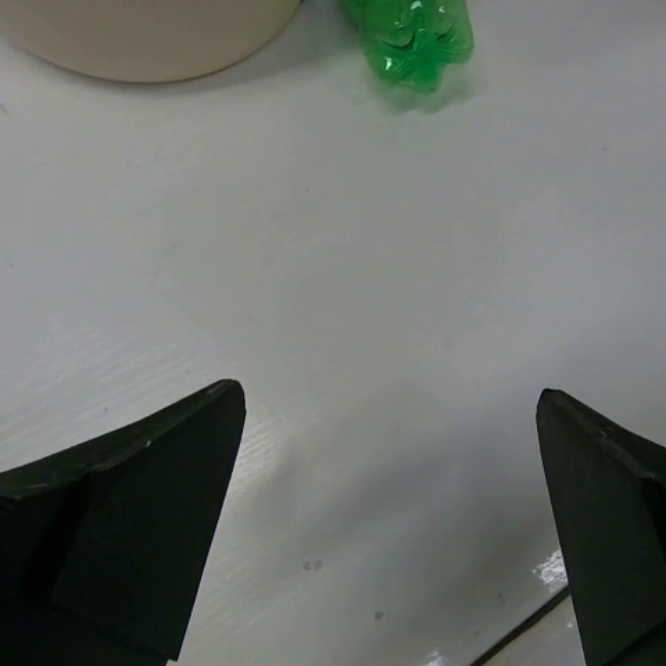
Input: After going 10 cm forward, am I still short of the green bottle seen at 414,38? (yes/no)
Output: yes
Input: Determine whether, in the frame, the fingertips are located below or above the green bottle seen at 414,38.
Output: below
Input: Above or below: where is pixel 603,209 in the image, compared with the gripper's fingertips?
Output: above
